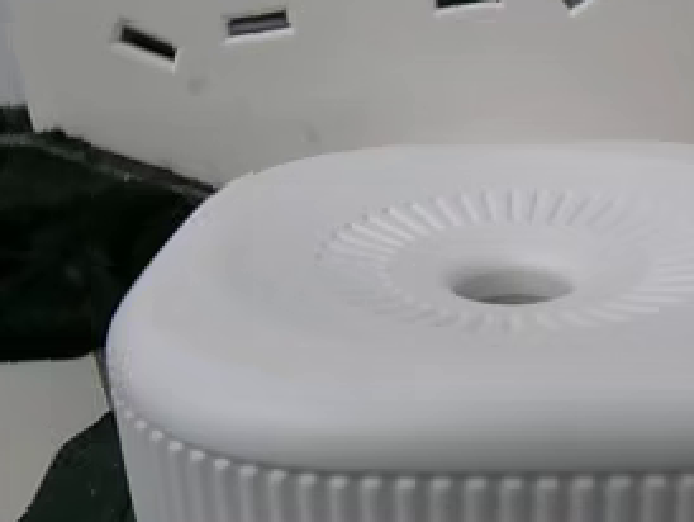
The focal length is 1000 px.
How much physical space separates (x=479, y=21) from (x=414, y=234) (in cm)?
3.4

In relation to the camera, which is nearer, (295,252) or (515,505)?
(515,505)

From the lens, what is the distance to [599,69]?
105 millimetres

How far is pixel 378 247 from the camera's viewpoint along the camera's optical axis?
0.263 feet

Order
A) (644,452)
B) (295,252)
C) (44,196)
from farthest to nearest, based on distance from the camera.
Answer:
(44,196), (295,252), (644,452)

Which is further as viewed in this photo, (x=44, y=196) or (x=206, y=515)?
(x=44, y=196)

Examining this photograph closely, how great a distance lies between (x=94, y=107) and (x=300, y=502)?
0.08 metres

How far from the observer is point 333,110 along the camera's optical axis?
11.2cm

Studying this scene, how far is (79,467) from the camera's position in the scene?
7.7 centimetres

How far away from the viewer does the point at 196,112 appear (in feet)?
0.38

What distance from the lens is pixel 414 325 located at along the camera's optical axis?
0.06m

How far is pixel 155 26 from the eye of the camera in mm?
113

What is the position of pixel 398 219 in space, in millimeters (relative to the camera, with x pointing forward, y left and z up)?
(85, -5, 4)

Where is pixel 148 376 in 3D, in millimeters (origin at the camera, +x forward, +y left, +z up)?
(62, 12, -7)

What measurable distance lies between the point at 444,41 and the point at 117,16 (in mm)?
37

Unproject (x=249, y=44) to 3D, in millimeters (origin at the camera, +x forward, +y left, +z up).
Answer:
(111, 11, 24)

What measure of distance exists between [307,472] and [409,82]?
0.06 metres

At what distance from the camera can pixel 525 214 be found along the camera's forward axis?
0.08 meters

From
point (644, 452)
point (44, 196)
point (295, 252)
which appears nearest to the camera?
point (644, 452)

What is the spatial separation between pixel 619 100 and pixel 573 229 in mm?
31

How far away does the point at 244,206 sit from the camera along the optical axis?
0.09m

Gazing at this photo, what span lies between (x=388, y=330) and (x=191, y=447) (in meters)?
0.01

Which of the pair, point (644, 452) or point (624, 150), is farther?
point (624, 150)
